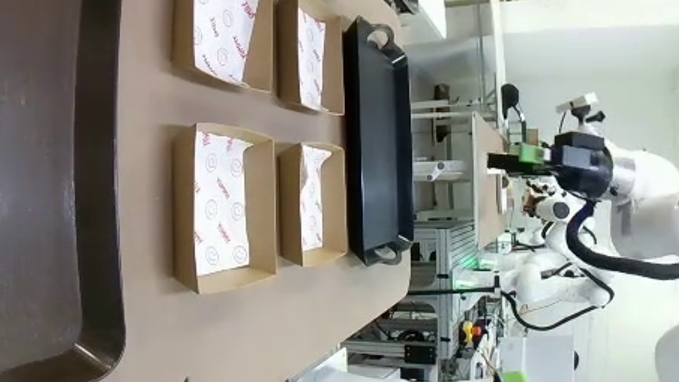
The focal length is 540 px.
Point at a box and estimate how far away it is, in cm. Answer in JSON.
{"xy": [258, 156], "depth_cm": 56.2}
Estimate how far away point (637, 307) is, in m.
3.827
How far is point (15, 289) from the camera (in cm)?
29.5
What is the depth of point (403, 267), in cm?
108.0
